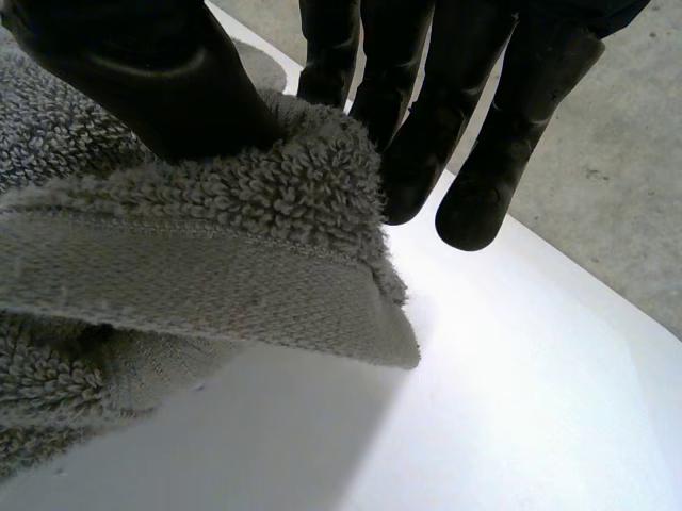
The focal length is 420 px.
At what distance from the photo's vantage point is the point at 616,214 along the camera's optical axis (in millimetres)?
544

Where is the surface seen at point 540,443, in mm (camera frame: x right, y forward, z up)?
(151, 309, -142)

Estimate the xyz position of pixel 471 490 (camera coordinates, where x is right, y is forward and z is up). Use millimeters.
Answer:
(83, 257, -147)

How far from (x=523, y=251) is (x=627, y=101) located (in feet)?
0.72

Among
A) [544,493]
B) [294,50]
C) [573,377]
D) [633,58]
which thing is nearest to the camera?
[544,493]

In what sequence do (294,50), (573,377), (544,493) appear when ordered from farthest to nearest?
(294,50) → (573,377) → (544,493)

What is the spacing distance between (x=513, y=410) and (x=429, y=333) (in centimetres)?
8.4

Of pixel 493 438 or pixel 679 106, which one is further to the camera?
pixel 679 106

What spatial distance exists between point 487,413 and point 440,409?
42 mm

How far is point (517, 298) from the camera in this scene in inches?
17.19

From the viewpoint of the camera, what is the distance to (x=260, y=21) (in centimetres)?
69.6

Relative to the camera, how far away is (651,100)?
1.623 feet

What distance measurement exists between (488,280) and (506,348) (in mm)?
86

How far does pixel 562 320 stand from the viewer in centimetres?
44.5

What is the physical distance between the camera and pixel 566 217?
1.878ft

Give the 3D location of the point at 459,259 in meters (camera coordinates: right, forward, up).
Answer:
(0.129, 0.442, -0.008)

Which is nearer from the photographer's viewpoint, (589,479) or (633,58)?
(589,479)

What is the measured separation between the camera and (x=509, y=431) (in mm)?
304

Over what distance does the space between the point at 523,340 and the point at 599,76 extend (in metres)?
0.35

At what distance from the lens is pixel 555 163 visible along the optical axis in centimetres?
55.9

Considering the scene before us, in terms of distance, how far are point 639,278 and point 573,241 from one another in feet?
0.31

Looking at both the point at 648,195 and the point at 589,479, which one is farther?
the point at 648,195

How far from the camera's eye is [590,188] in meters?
0.55
